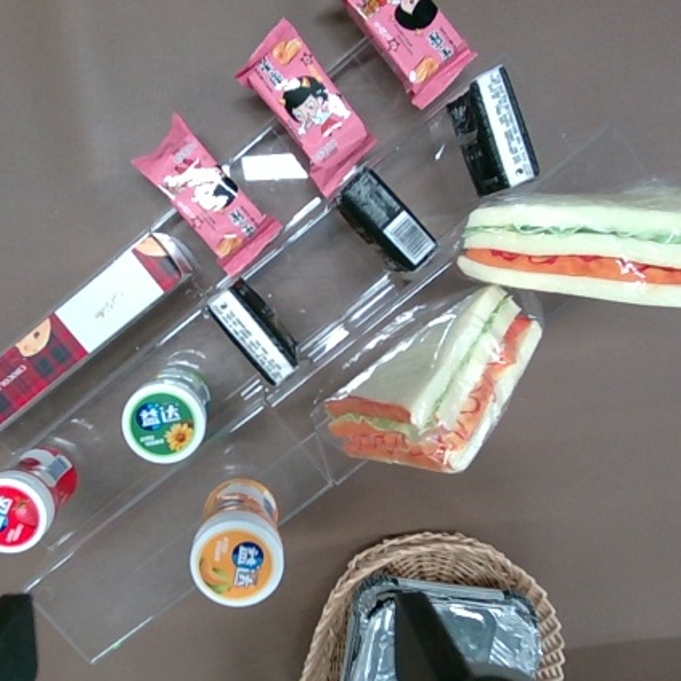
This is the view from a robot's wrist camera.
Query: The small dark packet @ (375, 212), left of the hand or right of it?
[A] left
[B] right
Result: [B] right
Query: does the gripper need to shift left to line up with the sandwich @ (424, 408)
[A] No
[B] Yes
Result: [A] No
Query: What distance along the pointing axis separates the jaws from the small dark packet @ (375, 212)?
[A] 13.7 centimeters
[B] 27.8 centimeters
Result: [B] 27.8 centimeters
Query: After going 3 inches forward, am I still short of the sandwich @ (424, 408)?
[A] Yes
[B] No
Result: [A] Yes
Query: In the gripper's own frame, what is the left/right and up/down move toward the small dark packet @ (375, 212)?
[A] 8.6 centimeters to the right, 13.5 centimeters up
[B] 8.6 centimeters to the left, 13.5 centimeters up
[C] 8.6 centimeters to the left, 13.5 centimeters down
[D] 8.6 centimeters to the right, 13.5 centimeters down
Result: [A] 8.6 centimeters to the right, 13.5 centimeters up
